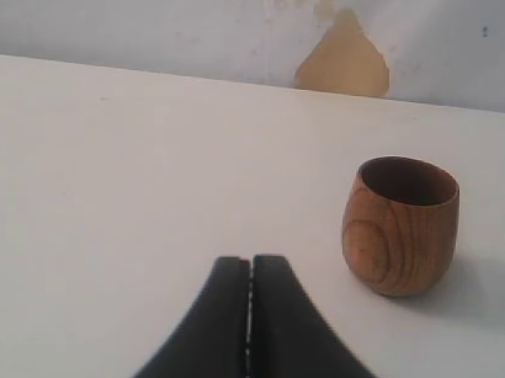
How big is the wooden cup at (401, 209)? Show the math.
Actual size ≈ 9.5 cm
Opposite edges: (390, 294), (409, 159)
Apparent size = √((409 − 390)² + (294 − 159)²) = 136 px
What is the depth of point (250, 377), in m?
0.104
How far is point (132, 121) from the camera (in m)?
0.646
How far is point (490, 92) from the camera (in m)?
0.732
